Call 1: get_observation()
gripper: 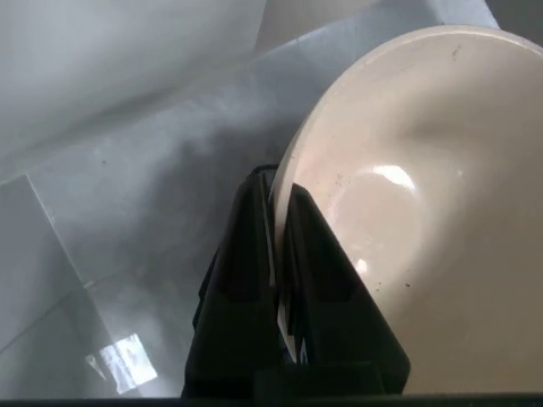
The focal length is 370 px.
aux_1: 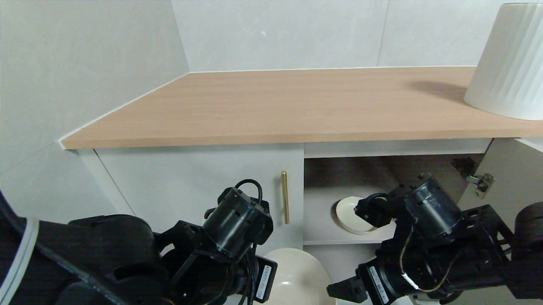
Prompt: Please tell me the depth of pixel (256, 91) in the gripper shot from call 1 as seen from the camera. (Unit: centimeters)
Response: 68.4 cm

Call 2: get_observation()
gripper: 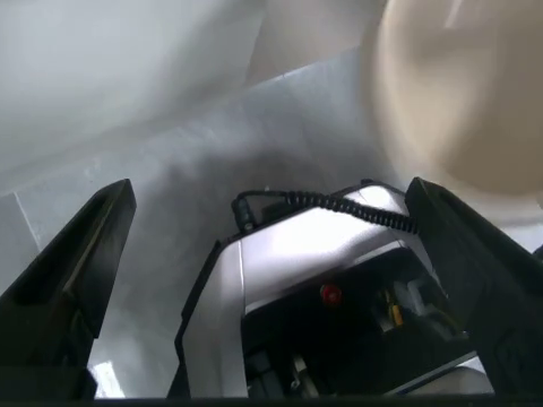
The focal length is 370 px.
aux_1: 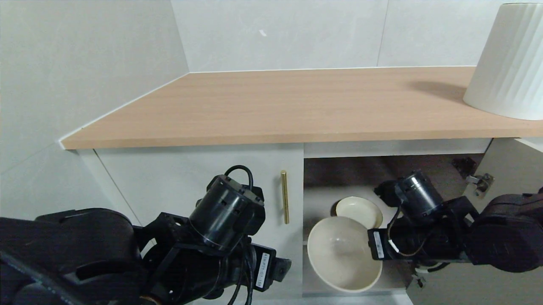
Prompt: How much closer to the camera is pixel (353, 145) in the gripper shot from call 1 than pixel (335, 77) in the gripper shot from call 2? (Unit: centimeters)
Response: 59.2 cm

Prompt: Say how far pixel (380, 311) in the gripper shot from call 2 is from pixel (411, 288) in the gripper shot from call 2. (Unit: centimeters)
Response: 5.8 cm

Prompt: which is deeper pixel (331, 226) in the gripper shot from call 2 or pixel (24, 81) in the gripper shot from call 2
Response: pixel (331, 226) in the gripper shot from call 2

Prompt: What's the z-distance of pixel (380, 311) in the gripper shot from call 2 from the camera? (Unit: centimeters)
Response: 57.4 cm

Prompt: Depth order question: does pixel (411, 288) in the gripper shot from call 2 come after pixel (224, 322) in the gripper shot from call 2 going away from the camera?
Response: yes

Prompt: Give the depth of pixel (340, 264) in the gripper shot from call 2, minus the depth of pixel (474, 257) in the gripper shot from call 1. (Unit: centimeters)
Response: 34.0 cm

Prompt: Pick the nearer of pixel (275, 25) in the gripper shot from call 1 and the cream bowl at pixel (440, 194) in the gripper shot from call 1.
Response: the cream bowl at pixel (440, 194) in the gripper shot from call 1

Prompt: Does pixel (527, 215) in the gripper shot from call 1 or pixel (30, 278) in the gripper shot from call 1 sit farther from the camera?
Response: pixel (30, 278) in the gripper shot from call 1

